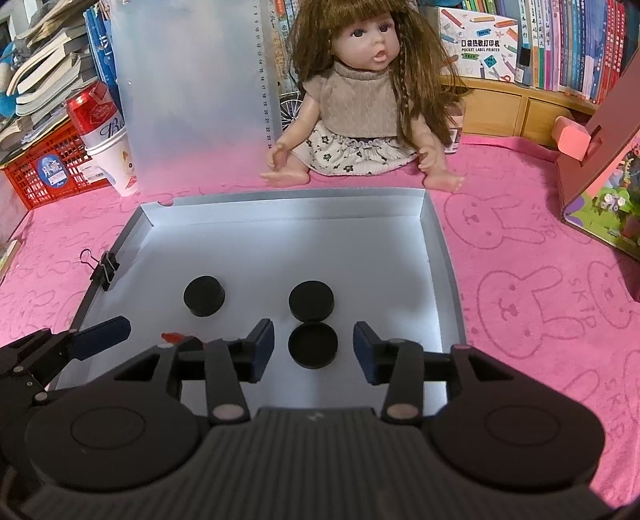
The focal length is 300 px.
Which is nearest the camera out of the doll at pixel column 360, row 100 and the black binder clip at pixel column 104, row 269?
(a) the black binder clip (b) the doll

a

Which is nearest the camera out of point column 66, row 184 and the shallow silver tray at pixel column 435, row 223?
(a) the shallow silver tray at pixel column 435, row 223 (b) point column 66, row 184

a

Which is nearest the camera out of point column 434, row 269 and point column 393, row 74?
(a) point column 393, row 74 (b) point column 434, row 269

b

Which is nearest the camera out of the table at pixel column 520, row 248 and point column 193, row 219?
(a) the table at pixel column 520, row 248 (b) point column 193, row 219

a

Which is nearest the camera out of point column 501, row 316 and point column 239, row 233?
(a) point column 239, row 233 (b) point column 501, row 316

b

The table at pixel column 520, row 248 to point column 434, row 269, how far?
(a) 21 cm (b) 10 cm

b

